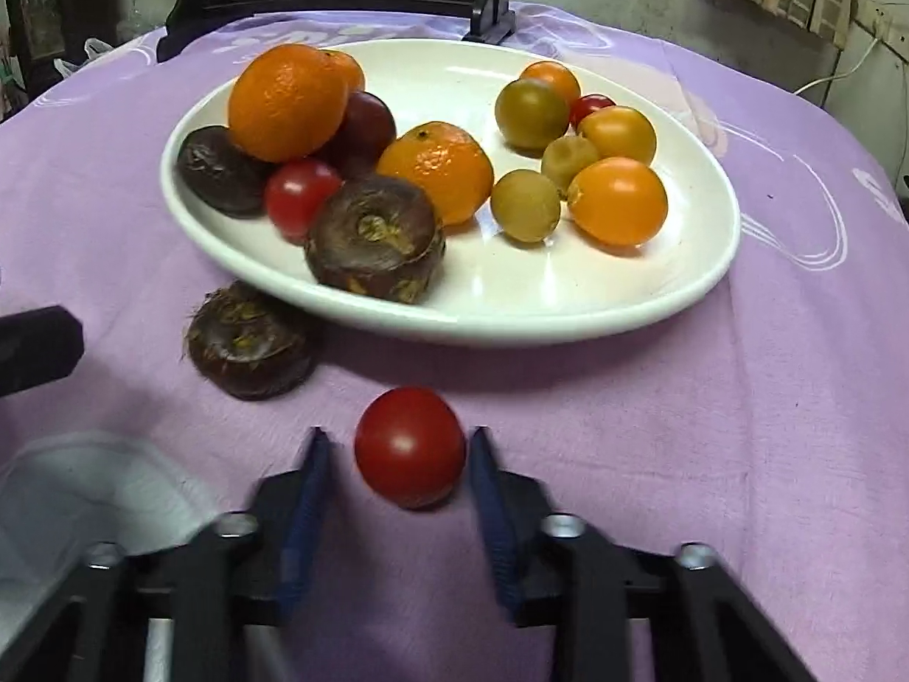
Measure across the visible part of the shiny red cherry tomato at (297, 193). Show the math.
Actual size ≈ 2.8 cm
Edges: (275, 226), (319, 161)
Apparent size = √((319 − 275)² + (226 − 161)²) = 78 px
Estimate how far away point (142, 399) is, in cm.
13.6
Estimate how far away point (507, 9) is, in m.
0.341
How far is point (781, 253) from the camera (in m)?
0.168
